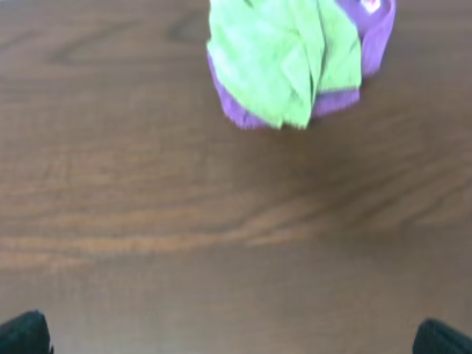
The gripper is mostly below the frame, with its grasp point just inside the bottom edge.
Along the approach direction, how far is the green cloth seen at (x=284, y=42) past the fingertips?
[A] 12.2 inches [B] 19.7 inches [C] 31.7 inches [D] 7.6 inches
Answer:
A
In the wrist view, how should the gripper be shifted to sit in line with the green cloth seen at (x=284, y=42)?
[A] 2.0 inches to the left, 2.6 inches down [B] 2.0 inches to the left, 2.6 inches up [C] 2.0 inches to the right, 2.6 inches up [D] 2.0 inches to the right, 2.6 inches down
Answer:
C
